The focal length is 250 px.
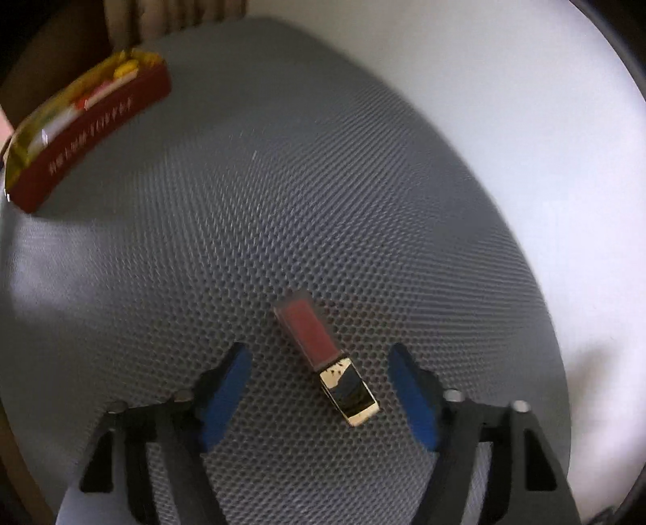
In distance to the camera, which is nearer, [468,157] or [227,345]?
[227,345]

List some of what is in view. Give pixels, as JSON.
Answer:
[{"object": "tray", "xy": [93, 125]}]

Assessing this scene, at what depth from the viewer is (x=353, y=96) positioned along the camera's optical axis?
0.817 ft

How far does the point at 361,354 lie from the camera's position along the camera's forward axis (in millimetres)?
162

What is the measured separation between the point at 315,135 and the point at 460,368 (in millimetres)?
248

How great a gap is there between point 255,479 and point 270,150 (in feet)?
0.854

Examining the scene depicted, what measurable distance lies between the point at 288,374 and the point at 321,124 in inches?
9.05

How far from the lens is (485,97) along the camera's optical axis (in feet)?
0.544

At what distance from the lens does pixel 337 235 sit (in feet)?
0.606

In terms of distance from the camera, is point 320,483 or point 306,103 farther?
point 306,103

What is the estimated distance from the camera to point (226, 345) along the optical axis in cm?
14.8

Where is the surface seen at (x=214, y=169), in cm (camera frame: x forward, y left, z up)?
(18.3, 8.9, 9.2)

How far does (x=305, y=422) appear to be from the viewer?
5.58 inches

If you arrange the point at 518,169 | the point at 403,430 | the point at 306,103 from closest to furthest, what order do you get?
the point at 403,430
the point at 518,169
the point at 306,103

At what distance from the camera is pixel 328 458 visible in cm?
13.6

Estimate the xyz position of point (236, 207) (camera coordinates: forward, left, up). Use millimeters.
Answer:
(176, 63, 53)

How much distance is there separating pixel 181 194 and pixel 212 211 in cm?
3.6

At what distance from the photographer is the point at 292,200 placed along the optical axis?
187 millimetres
